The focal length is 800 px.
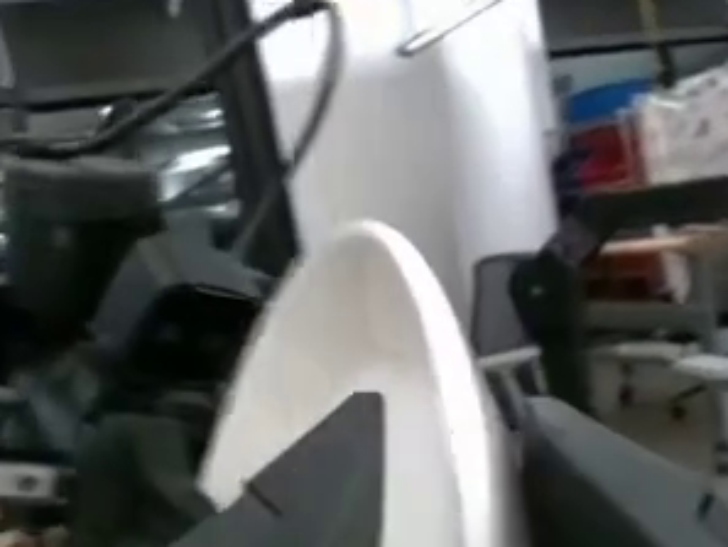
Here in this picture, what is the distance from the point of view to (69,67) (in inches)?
160.55

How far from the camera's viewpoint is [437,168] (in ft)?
13.269

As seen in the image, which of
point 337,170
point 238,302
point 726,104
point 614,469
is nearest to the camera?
point 614,469

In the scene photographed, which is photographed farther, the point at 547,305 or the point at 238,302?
the point at 547,305

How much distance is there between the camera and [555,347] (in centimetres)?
72.2

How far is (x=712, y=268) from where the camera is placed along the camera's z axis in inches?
131.85

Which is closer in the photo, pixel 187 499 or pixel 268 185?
pixel 187 499

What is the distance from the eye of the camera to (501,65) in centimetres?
394.0

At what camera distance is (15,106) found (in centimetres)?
398.3

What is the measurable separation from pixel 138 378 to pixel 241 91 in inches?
12.80

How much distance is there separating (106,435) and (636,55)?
196.13 inches

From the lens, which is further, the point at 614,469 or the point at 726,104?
the point at 726,104

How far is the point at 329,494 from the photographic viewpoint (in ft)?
0.241

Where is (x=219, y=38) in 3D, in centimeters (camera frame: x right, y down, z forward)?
(-10.7, -17.4, 59.5)

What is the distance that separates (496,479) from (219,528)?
0.040 meters

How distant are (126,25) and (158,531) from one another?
4.293 m

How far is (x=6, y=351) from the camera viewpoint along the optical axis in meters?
0.363

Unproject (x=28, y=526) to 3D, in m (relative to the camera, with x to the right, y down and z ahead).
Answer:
(-0.115, 0.087, 0.271)

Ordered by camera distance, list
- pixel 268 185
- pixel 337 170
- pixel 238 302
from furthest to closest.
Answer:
1. pixel 337 170
2. pixel 268 185
3. pixel 238 302

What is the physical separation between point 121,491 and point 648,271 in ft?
12.523

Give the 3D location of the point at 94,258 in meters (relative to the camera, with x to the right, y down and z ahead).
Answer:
(-0.116, -0.006, 0.344)

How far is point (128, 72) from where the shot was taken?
4159 millimetres

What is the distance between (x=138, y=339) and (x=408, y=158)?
12.383 feet
